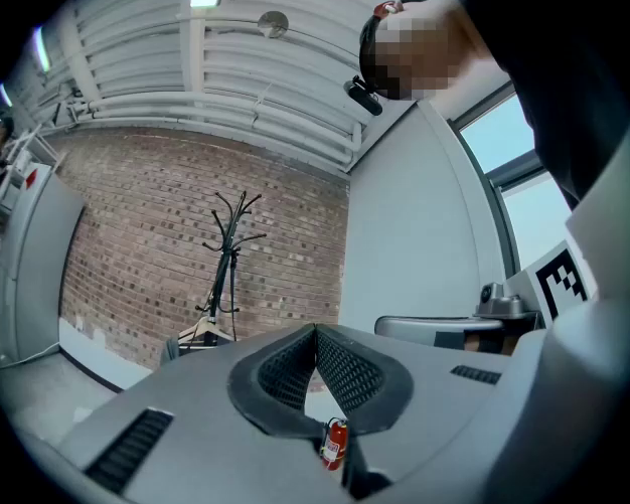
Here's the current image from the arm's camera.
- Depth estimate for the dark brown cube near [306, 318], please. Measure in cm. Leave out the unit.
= not in this picture
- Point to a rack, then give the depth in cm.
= [226, 262], 74.9 centimeters
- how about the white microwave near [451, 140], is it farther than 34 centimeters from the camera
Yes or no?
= no white microwave in this image
